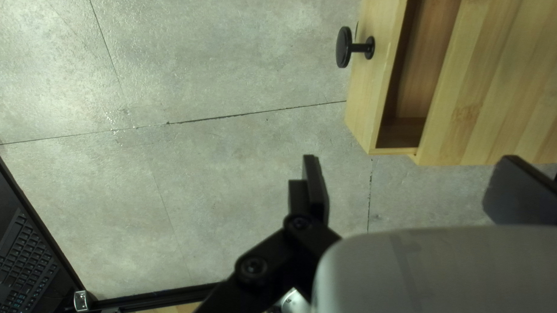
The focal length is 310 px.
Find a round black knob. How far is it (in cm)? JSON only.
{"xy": [343, 47], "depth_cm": 23.4}
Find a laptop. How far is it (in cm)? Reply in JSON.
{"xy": [25, 267], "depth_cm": 69.1}
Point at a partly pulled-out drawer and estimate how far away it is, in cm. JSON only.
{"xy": [359, 98], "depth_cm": 27.5}
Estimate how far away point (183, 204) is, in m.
0.448
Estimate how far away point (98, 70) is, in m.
0.344
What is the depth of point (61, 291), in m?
0.743
